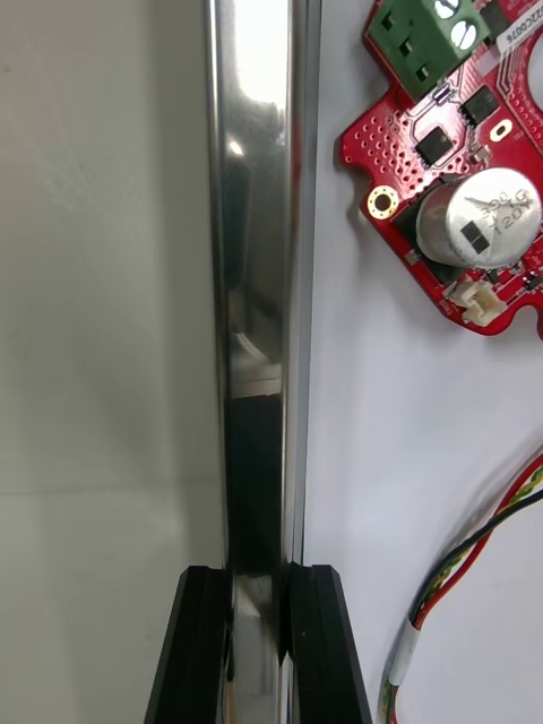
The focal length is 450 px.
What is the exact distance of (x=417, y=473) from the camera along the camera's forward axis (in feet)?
0.39

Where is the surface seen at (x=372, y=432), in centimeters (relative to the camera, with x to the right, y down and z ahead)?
(2.8, 1.8, 11.4)

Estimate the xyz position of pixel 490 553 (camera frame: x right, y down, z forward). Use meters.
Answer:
(0.069, 0.058, 0.134)

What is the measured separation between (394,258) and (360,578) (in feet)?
0.30

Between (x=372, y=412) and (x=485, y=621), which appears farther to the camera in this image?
(x=485, y=621)

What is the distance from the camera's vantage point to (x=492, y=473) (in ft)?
0.40

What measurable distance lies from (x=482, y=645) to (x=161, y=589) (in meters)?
0.11

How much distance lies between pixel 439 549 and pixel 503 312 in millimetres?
71

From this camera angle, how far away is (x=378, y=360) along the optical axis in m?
0.11

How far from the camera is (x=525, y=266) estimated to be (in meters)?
0.10

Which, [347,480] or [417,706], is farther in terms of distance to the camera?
[417,706]

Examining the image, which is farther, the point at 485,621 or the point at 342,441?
the point at 485,621

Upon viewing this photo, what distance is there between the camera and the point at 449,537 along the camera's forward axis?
12.9cm

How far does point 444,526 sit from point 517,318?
0.203ft

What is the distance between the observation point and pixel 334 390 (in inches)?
4.29

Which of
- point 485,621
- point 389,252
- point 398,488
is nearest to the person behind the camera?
point 389,252

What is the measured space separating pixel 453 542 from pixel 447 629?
0.04 meters

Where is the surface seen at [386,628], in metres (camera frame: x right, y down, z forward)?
(0.039, 0.084, 0.139)

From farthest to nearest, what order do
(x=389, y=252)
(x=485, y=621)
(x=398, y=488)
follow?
(x=485, y=621) > (x=398, y=488) > (x=389, y=252)

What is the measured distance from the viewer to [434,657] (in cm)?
14.6

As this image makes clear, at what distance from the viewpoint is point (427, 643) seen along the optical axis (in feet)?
0.47

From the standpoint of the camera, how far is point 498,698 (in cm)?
15.9
